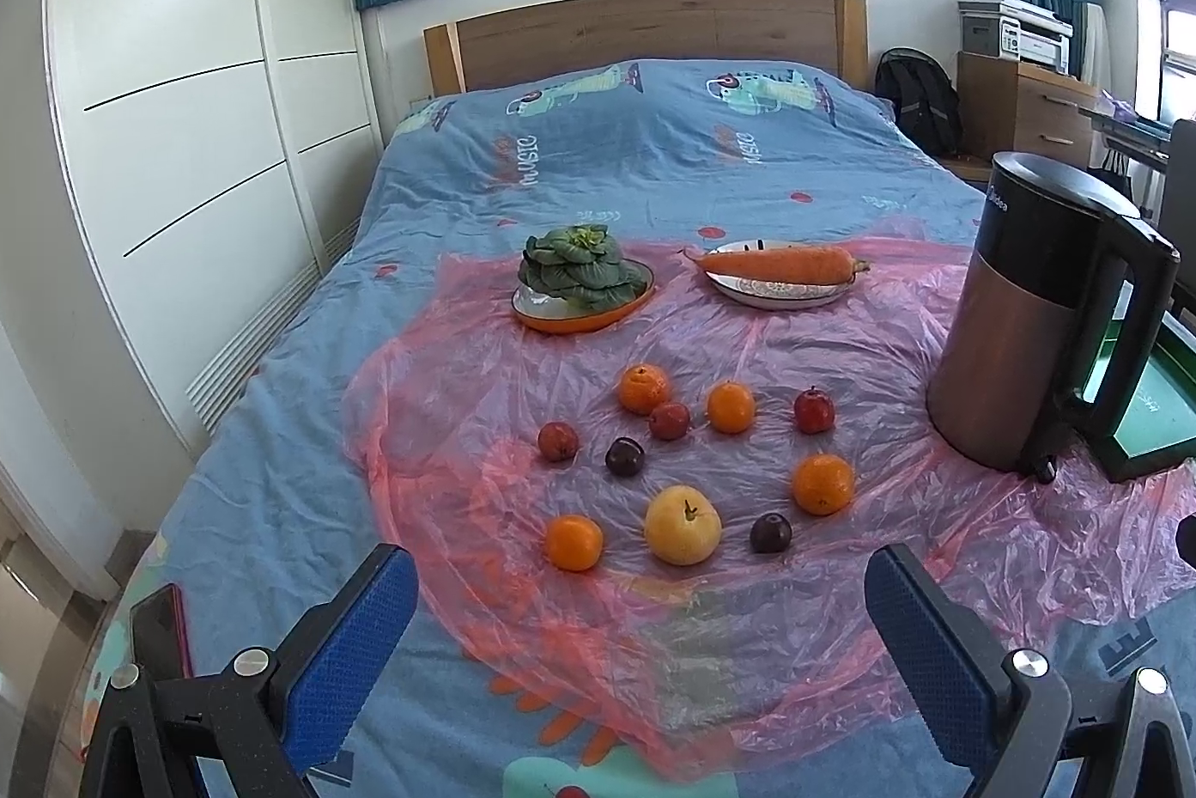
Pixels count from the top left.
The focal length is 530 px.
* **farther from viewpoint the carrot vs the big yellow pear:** The carrot
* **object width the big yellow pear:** 5.0 cm
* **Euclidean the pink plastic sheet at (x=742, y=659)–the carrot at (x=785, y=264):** 45.4 cm
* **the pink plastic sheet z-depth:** 27.1 cm
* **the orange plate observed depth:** 55.9 cm
